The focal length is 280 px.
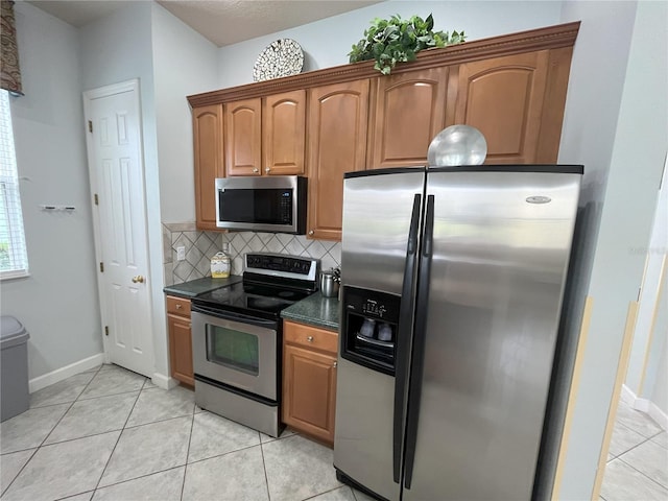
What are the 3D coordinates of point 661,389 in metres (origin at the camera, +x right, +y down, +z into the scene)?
(2.13, 0.91, 1.80)

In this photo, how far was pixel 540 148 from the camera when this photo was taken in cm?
138

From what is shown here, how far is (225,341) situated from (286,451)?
83 centimetres

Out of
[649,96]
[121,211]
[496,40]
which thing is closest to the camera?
[649,96]

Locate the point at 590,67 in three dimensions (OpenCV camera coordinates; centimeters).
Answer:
(104, -74, 113)

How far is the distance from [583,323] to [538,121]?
986 mm

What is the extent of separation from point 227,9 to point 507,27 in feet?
6.32

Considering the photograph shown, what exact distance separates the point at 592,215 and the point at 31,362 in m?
3.78

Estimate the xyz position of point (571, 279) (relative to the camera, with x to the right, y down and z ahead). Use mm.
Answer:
(975, 118, 1137)

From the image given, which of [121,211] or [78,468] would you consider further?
[121,211]

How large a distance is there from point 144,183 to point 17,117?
0.97m

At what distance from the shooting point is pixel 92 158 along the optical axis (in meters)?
2.45

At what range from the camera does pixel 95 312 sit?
265 cm

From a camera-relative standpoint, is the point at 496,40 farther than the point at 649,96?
Yes

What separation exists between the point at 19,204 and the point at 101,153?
26.9 inches

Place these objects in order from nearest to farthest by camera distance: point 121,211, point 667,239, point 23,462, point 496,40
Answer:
point 667,239 < point 496,40 < point 23,462 < point 121,211

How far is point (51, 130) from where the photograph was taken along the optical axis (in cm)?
225

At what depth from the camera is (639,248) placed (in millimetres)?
912

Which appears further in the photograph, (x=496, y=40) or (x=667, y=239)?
(x=496, y=40)

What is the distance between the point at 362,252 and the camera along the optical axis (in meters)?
1.34

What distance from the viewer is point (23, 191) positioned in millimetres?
2135

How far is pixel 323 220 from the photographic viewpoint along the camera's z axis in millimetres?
1964

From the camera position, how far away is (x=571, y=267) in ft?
3.78
